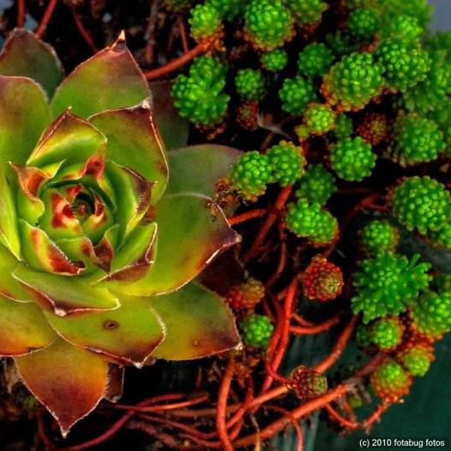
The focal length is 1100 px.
The estimate for the length of the cluster of tiny green buds at (387, 284) is 0.02 metres.
